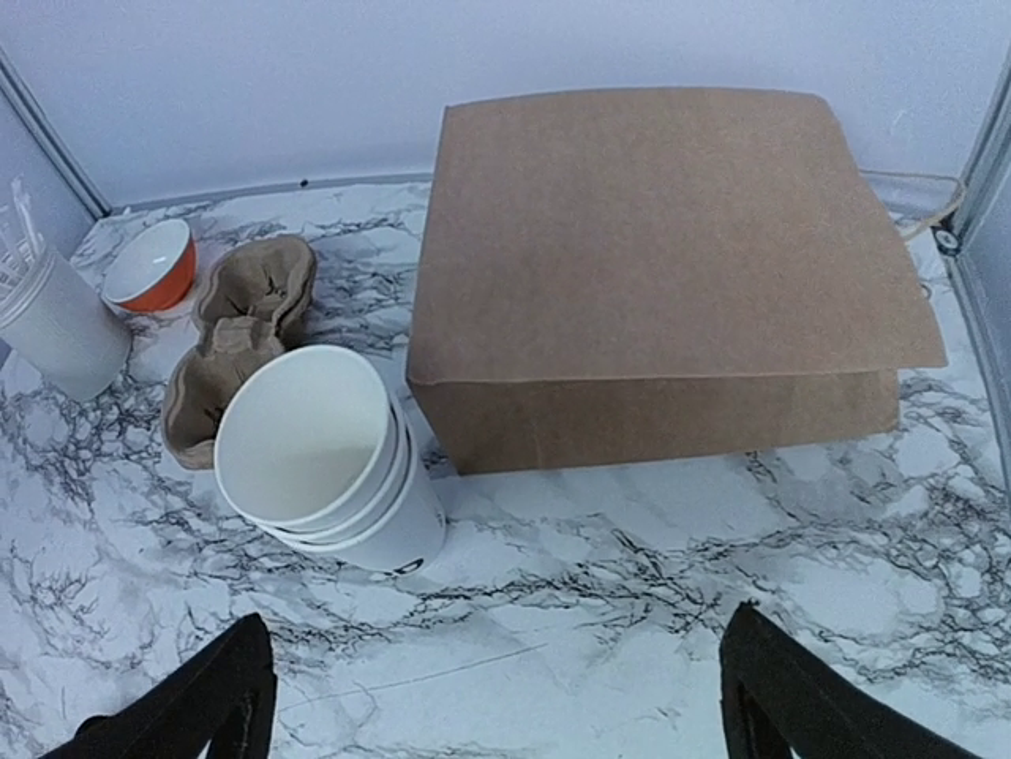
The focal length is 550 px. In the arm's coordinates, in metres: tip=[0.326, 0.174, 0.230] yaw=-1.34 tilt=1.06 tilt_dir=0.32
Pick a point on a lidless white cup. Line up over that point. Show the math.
Lidless white cup: at (307, 434)
Spot straight below the gripper: (559, 683)
Error right in the picture ≈ -0.124 m
Error up in the picture ≈ 0.127 m
Picture right, in the arm's axes = (cos(yaw), sin(yaw)) = (cos(-1.34), sin(-1.34)) = (0.229, -0.973)
Picture up, in the arm's axes = (-sin(yaw), cos(yaw)) = (0.973, 0.229)
Move = error right × picture right + error up × picture up = -0.124 × (0.229, -0.973) + 0.127 × (0.973, 0.229) = (0.095, 0.150) m
Target = tip + move = (0.326, 0.174) + (0.095, 0.150) = (0.421, 0.324) m
Distance to move = √(0.095² + 0.150²) = 0.178 m
Lined up already (within 0.02 m)? 0.178 ≥ 0.02, so no
